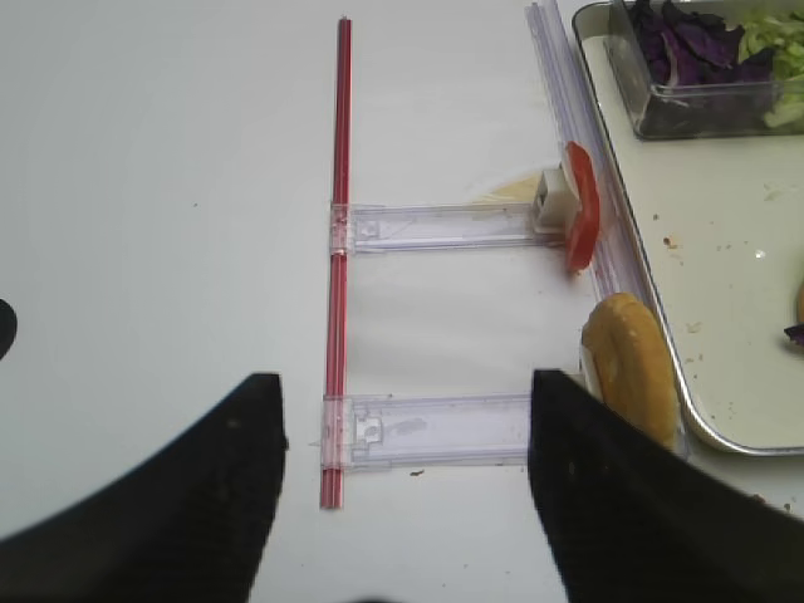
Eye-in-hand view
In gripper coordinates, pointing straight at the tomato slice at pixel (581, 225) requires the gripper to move down.
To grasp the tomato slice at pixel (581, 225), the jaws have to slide right.
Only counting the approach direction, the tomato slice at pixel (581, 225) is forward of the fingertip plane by 231 mm.
